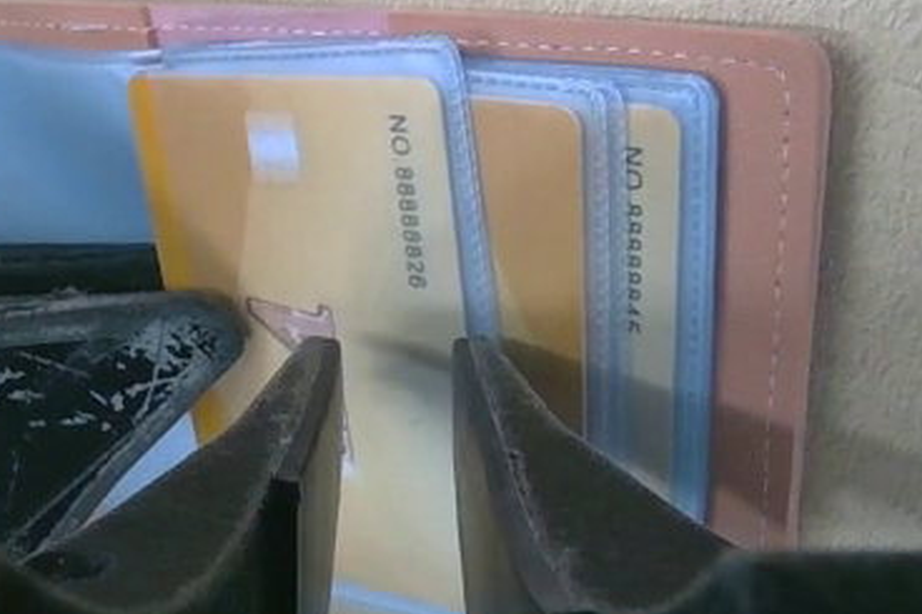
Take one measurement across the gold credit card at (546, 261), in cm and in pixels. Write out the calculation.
Actual span ≈ 1.3 cm
Edges: (493, 269), (585, 257)
Apparent span = √((585 - 493)² + (269 - 257)²) = 93 px
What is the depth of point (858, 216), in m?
0.126
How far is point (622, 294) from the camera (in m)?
0.138
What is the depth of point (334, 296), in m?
0.161
